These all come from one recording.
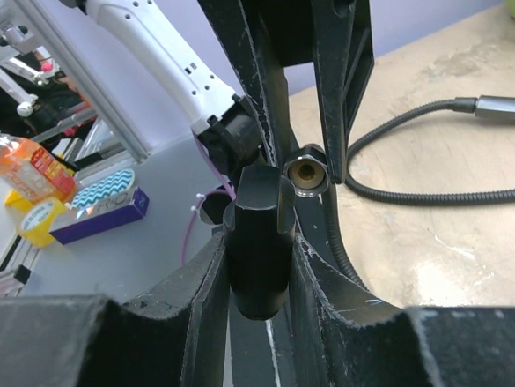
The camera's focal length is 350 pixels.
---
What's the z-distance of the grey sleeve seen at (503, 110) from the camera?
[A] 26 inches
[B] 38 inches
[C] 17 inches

[C]

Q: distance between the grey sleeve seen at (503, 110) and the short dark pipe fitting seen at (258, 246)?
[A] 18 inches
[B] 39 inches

[A]

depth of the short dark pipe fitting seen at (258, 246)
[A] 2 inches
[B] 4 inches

[B]

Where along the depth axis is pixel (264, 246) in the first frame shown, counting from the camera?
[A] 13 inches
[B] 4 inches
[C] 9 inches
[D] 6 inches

[B]

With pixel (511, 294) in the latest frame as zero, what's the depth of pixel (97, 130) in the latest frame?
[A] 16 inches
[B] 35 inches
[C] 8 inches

[B]

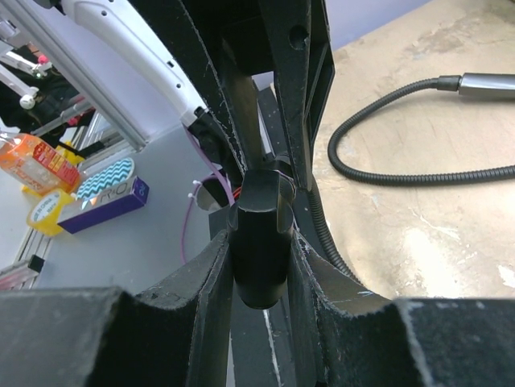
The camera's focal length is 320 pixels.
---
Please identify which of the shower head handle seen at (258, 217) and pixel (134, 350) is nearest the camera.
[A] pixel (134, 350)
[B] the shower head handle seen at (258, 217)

[A]

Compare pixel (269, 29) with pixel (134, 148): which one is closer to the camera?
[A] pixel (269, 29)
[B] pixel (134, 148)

[A]

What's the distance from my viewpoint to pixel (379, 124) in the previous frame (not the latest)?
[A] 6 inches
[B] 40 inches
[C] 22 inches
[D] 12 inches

[C]

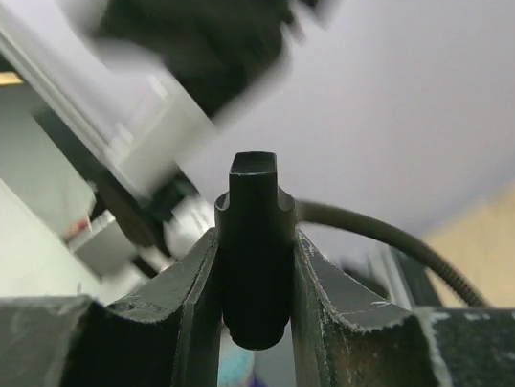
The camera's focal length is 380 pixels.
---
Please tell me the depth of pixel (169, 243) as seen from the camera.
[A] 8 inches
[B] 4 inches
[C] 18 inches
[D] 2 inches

[C]

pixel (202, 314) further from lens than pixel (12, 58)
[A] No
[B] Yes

[A]

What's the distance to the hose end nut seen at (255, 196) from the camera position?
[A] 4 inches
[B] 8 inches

[A]

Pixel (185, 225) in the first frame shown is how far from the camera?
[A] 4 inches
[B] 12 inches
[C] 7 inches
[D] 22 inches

[D]

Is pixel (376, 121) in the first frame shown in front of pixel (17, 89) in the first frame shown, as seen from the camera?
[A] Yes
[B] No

[A]

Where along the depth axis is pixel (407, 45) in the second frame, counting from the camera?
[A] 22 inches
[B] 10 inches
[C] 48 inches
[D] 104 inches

[A]

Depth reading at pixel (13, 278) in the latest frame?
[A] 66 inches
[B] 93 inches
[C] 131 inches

[B]

